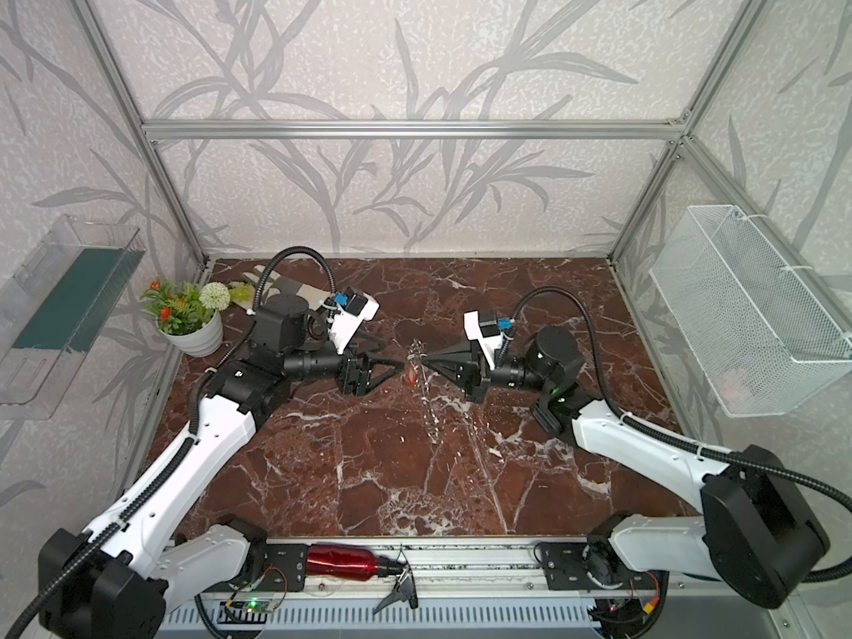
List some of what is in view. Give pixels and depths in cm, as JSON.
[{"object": "white ribbed plant pot", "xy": [201, 342], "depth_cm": 97.4}, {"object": "artificial green plant with flowers", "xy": [182, 307], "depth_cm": 88.4}]
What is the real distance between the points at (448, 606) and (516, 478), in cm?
25.5
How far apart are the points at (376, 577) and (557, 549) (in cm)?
31.9
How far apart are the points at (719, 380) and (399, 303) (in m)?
0.69
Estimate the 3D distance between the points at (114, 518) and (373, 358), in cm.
33.9
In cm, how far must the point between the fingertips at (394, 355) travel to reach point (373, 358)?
8.3
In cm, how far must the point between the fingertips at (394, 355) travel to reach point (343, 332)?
11.1
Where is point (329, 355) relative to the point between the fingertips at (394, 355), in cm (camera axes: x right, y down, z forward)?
-9.5, -0.9, -7.0
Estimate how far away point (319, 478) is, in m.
0.85
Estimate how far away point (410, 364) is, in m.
0.70
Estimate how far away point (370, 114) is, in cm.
97.3
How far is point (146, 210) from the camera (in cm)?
102.8
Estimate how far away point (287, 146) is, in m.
1.03
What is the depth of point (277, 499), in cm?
82.9
